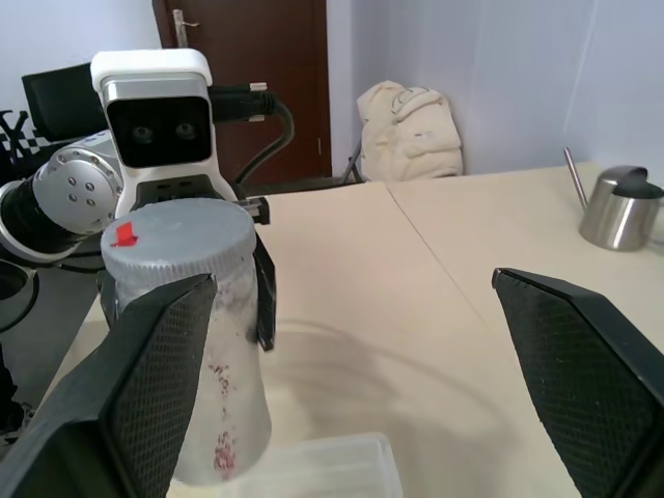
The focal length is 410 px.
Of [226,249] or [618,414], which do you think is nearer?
[618,414]

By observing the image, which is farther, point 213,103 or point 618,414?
point 213,103

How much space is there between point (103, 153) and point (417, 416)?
11.22 inches

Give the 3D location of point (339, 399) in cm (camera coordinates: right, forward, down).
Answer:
(1.1, 32.9, 12.1)

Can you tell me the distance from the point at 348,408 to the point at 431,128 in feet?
2.819

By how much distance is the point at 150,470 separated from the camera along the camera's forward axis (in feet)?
0.214

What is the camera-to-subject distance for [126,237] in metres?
0.134

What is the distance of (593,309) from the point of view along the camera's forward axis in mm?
71

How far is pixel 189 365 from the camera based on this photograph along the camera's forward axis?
8.5 centimetres

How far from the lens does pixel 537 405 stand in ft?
0.272

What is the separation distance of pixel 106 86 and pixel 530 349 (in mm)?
164

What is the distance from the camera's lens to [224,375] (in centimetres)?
14.4

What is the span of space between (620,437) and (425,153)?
1009 mm

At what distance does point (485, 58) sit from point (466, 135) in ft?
0.581

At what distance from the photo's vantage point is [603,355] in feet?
0.210

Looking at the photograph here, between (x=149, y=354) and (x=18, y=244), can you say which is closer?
(x=149, y=354)

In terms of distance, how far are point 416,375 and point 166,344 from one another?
0.309 metres

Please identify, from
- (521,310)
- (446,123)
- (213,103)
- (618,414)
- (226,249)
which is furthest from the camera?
(446,123)

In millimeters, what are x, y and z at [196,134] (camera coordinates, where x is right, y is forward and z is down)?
(-56, 177, -49)

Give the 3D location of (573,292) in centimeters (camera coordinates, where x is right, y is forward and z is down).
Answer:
(4.6, 7.6, 0.8)

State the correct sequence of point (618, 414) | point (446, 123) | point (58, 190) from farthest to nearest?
point (446, 123) > point (58, 190) > point (618, 414)

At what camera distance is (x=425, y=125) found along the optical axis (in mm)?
1031

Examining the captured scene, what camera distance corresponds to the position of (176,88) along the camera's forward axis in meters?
0.158
